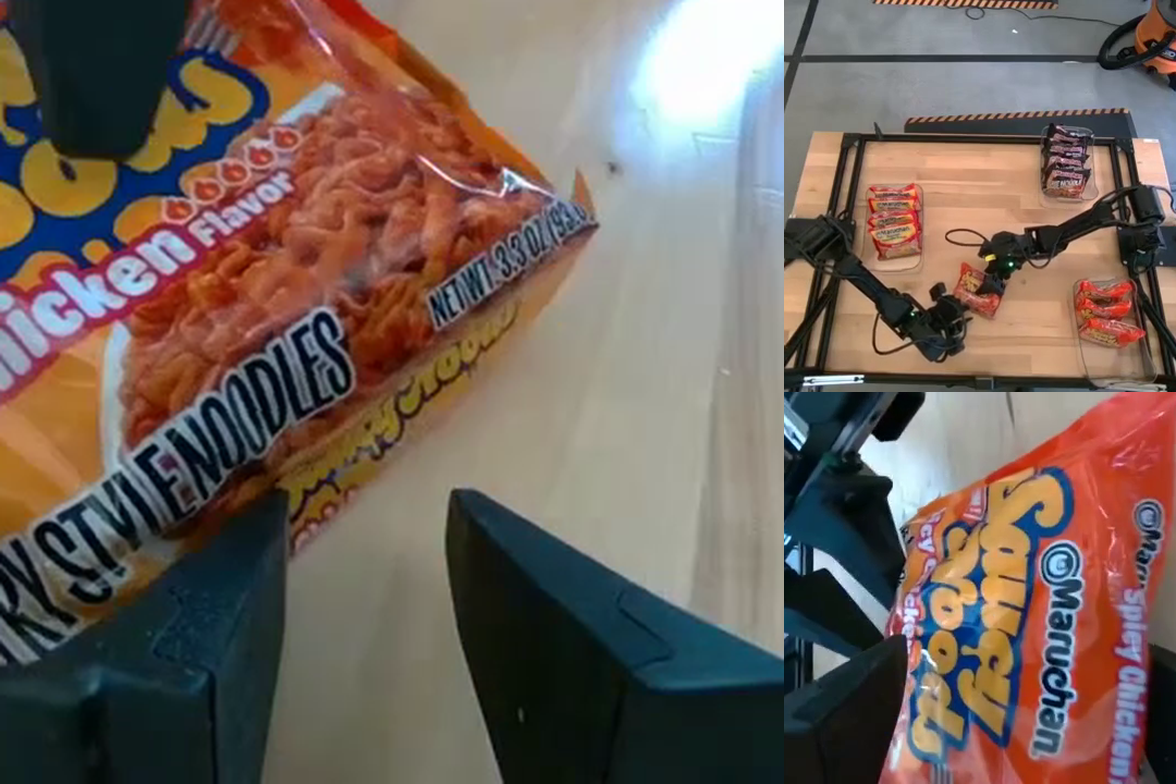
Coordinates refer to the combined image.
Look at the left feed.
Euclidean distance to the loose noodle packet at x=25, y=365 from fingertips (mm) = 53
